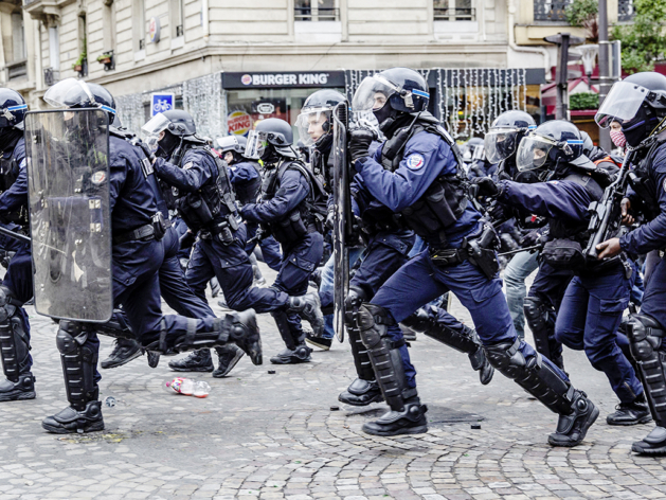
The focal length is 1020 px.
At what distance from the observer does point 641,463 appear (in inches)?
183

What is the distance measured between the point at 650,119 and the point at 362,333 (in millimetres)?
1729

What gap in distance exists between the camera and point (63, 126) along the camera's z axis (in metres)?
4.98

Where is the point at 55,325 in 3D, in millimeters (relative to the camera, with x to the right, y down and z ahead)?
(-2457, 670, 9002)

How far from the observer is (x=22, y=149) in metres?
5.96

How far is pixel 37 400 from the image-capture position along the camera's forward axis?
6029 mm

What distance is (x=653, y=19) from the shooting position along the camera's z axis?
21.5 metres

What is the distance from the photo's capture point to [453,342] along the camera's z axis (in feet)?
19.9

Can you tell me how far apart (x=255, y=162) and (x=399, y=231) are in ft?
17.2

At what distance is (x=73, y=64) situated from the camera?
2960 centimetres

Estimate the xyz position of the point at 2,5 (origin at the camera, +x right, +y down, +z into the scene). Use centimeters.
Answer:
(-1148, -848, 3515)

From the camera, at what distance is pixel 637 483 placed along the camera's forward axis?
4.34m

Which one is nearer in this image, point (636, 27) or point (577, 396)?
point (577, 396)

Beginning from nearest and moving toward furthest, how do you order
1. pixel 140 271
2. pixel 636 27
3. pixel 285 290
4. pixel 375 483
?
pixel 375 483 → pixel 140 271 → pixel 285 290 → pixel 636 27

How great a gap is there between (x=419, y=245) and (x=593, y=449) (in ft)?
11.0

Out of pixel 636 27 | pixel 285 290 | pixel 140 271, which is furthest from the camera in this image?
pixel 636 27

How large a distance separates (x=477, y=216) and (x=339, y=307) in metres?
0.81

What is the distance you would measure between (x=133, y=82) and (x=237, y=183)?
17.3 meters

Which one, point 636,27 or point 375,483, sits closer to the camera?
point 375,483

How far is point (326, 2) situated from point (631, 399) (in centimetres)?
1801

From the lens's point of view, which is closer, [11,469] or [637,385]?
[11,469]

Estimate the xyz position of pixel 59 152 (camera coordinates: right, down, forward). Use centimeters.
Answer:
(-135, -48, 500)

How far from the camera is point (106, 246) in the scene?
4.93 m
